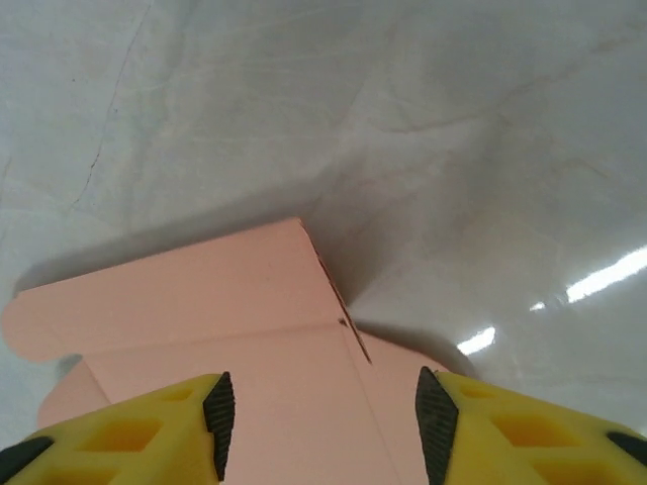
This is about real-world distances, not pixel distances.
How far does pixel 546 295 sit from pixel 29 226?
0.201 metres

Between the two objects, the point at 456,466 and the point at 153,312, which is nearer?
the point at 456,466

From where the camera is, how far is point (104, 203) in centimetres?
15.2

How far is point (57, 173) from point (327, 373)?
13.0 cm

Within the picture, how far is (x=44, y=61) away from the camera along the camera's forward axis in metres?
0.136

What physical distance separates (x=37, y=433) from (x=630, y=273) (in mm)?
133

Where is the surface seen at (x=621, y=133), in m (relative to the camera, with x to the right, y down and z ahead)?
(0.069, -0.025, 0.090)

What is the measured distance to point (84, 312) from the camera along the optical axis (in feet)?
0.597

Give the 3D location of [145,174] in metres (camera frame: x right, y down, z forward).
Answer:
(-0.062, -0.025, 0.140)

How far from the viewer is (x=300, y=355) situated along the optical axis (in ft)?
0.487

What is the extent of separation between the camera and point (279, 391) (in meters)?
0.160

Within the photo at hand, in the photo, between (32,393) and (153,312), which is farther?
(32,393)

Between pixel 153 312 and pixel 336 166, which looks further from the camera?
pixel 153 312

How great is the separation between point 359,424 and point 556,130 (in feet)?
0.393

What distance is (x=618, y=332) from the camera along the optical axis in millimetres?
107

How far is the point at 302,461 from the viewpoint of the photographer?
171mm

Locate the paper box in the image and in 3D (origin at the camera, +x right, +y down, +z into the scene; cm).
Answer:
[203, 304], at (-4.5, 2.4, 15.5)

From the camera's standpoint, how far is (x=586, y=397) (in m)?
0.117
